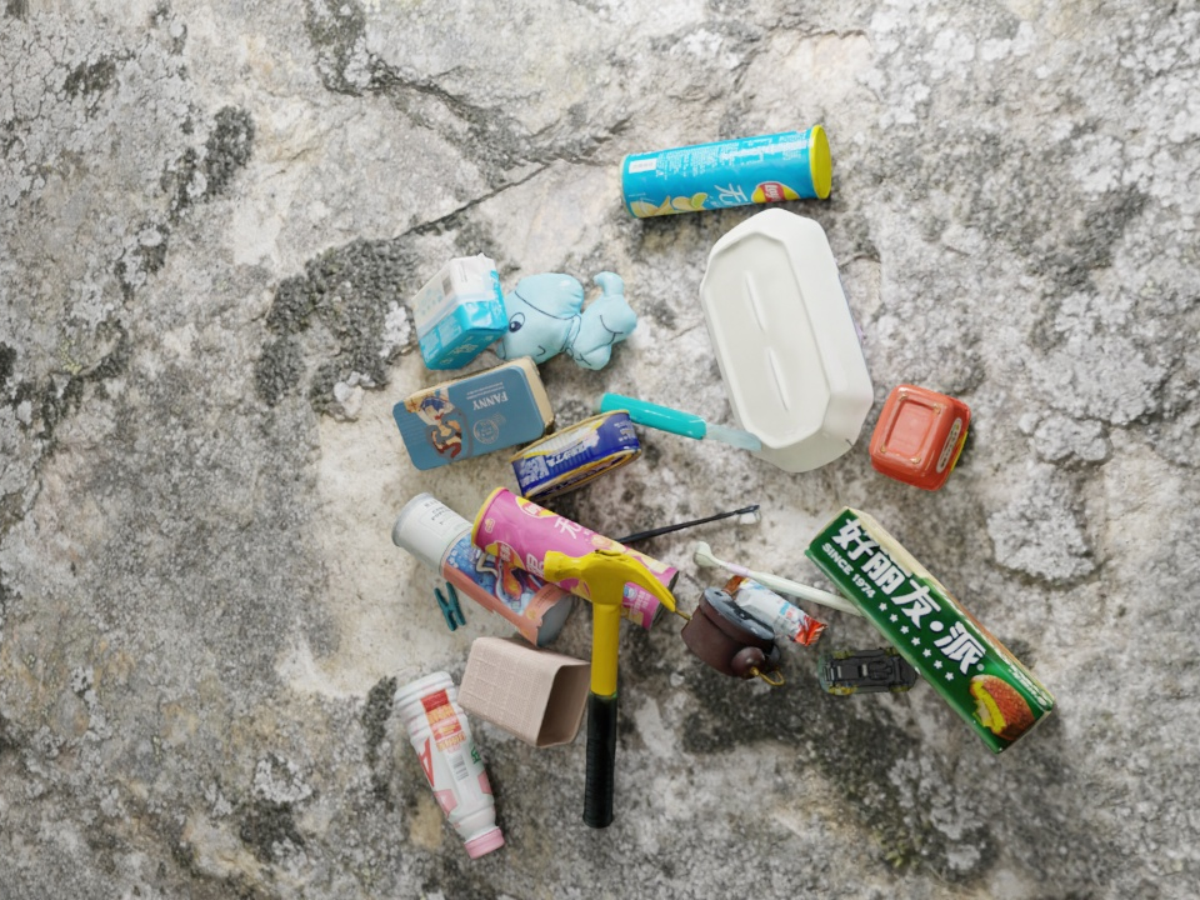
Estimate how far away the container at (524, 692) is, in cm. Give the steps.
Edge pixels: (462, 676), (583, 711)
Physical size ≈ 13.3 cm
Size in the image = √((583 - 462)² + (711 - 676)²) = 126 px
Focal length ≈ 1150 px
Distance from the camera = focal length · physical size / size in the image = 1150 · 13.3 / 126 = 121.4 cm
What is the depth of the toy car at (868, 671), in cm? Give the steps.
Edge pixels: (818, 676), (916, 671)
Physical size ≈ 9.2 cm
Size in the image = √((916 - 818)² + (676 - 671)²) = 98 px
Distance from the camera = focal length · physical size / size in the image = 1150 · 9.2 / 98 = 108.0 cm
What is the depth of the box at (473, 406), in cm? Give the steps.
Edge pixels: (403, 439), (546, 392)
Physical size ≈ 16.7 cm
Size in the image = √((546 - 403)² + (439 - 392)²) = 151 px
Distance from the camera = focal length · physical size / size in the image = 1150 · 16.7 / 151 = 127.2 cm
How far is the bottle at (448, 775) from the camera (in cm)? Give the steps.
Edge pixels: (416, 679), (490, 852)
Physical size ≈ 20.5 cm
Size in the image = √((490 - 416)² + (852 - 679)²) = 188 px
Distance from the camera = focal length · physical size / size in the image = 1150 · 20.5 / 188 = 125.4 cm
